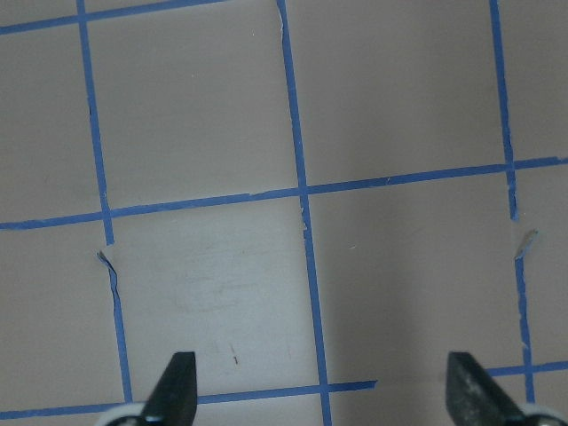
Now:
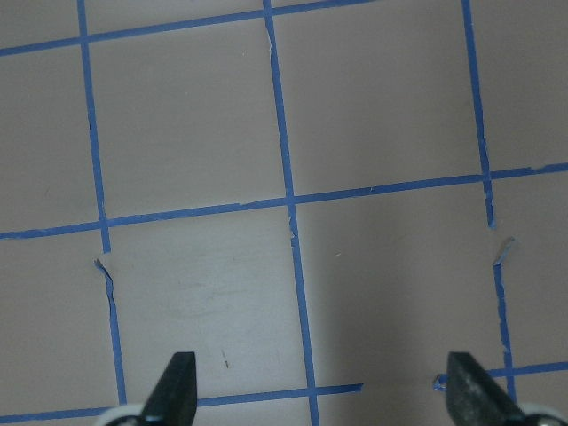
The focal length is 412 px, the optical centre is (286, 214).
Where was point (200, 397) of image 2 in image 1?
[208, 394]
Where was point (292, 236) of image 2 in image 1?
[304, 228]
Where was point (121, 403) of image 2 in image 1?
[126, 399]
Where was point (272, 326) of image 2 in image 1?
[282, 321]
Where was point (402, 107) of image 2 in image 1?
[422, 92]
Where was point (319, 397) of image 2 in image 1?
[331, 394]
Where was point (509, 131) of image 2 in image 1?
[535, 118]
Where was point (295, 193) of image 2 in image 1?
[308, 183]
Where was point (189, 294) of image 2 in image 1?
[196, 288]
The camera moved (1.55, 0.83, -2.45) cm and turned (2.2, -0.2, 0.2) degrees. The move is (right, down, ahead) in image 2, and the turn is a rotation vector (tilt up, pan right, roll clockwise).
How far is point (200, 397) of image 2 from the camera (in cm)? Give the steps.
Match in image 1: (208, 394)
Lens distortion: small
Without the rotation = (208, 394) rotated by (-2.2, 0.2, -0.2) degrees = (209, 413)
Parallax in y = 413 − 397 = 16 px
Pixels from centre = 413 − 214 = 199 px
Depth = (focal length × move down − pixels from centre × move ahead) / parallax = (412 × 0.83 − 199 × (-2.45)) / 16 = (341.96 − (-487.55)) / 16 = 829.51 / 16 = 51.8 cm
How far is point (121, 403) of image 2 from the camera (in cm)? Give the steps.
Match in image 1: (126, 399)
Lens distortion: small
Without the rotation = (126, 399) rotated by (-2.2, 0.2, -0.2) degrees = (125, 419)
Parallax in y = 419 − 403 = 16 px
Pixels from centre = 419 − 214 = 205 px
Depth = (focal length × move down − pixels from centre × move ahead) / parallax = (412 × 0.83 − 205 × (-2.45)) / 16 = (341.96 − (-502.25)) / 16 = 844.21 / 16 = 52.8 cm
